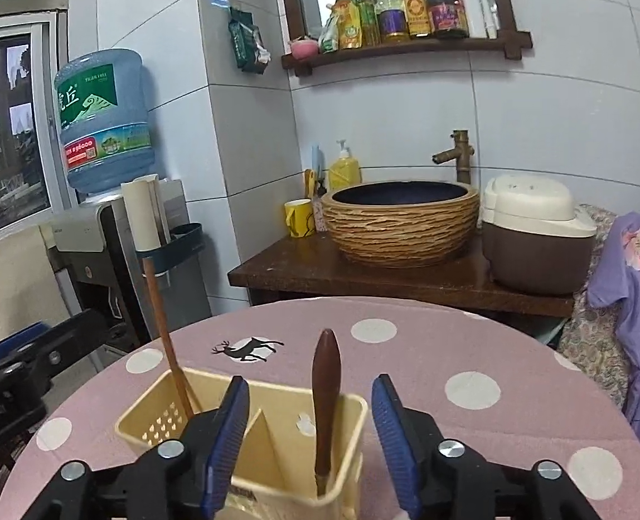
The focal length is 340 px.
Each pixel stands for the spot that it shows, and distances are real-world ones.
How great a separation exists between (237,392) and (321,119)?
1.101 meters

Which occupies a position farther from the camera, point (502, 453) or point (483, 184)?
point (483, 184)

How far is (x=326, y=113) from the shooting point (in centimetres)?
106.5

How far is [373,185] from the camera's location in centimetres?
96.1

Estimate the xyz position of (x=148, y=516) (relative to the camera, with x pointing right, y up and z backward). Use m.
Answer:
(-0.036, -0.052, -0.050)

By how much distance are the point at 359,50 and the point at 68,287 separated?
1.128 meters

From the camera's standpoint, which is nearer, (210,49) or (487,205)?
(487,205)

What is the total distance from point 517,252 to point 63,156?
125.3 cm

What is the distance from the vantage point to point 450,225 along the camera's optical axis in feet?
2.179

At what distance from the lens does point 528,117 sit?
80.2 centimetres

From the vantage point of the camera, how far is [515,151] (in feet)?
2.819

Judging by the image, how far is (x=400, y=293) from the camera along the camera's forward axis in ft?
2.160

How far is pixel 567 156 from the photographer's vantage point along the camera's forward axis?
2.576 ft

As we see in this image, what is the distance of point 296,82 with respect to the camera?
1.062 m

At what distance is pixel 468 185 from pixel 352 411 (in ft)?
2.576

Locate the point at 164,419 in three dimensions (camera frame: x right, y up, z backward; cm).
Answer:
(-10.8, -10.8, -20.1)

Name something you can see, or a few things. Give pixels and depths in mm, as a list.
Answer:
- pink polka-dot tablecloth (505, 439): 282 mm
- utensil holder (287, 500): 123 mm
- dark wooden spoon (325, 406): 171 mm

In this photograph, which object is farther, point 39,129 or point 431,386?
point 39,129
